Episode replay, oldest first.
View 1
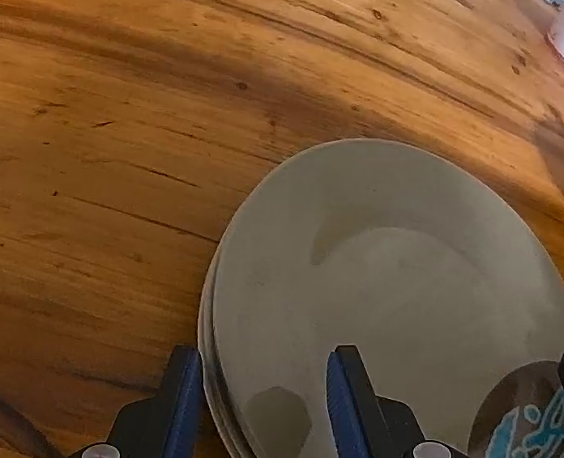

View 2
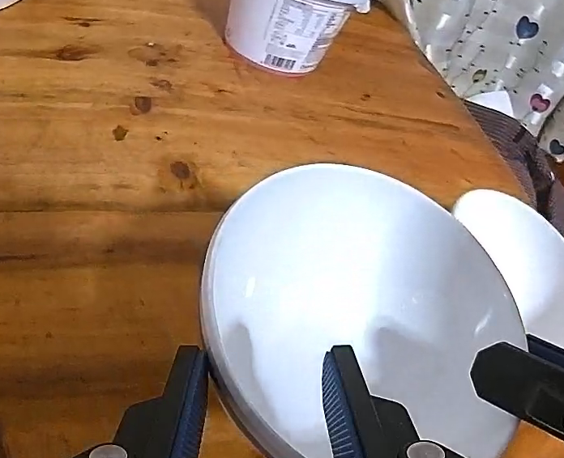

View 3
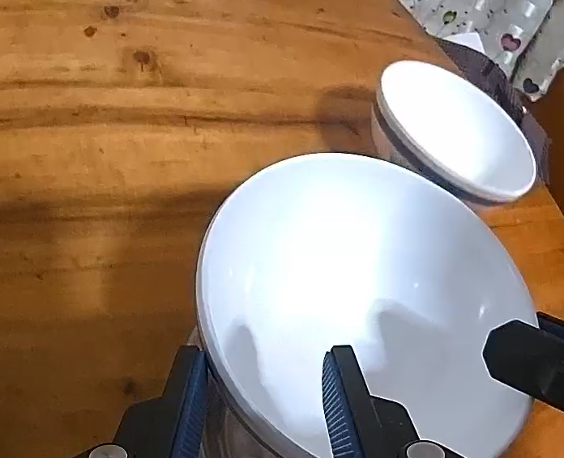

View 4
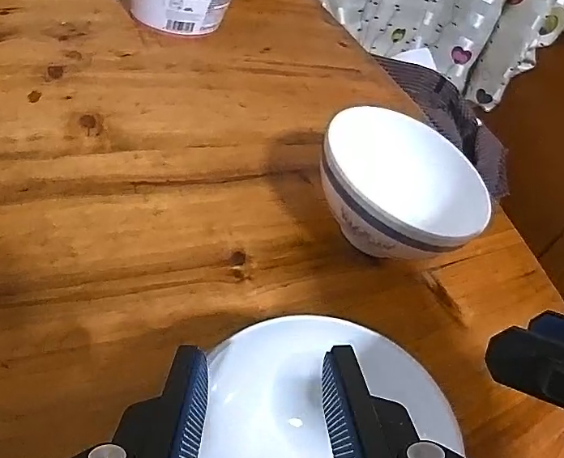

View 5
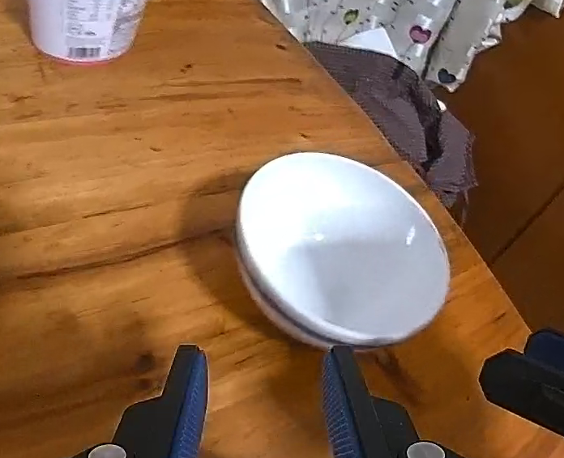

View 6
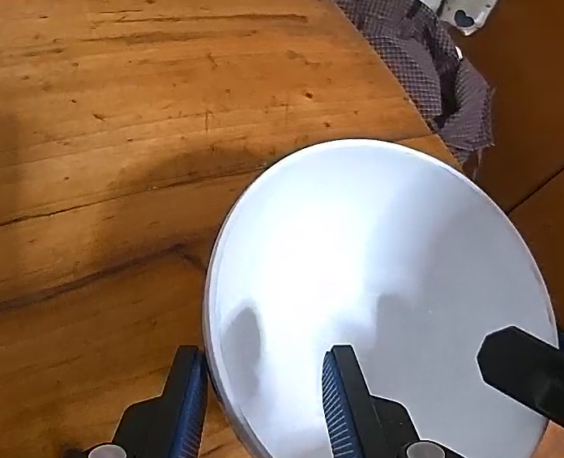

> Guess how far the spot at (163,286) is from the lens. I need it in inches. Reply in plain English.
The range from the camera to the spot at (163,286) is 7.5 inches.
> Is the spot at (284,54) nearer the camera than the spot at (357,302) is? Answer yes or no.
no
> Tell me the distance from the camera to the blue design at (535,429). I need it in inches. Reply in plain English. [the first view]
The range from the camera to the blue design at (535,429) is 5.8 inches.
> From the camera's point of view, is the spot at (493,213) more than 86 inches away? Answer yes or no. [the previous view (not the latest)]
no
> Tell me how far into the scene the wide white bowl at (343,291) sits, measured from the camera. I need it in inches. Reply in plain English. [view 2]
The distance from the camera to the wide white bowl at (343,291) is 6.9 inches.
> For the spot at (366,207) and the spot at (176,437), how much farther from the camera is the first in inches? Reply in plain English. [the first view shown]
The depth of the spot at (366,207) minus the depth of the spot at (176,437) comes out to 3.5 inches.
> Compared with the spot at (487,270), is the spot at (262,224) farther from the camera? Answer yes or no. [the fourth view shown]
no
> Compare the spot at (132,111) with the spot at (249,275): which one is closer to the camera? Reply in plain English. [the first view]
Between the spot at (132,111) and the spot at (249,275), the lens is nearest to the spot at (249,275).
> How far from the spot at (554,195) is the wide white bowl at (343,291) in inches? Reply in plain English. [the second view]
Going straight from the wide white bowl at (343,291) to the spot at (554,195) covers 28.9 inches.
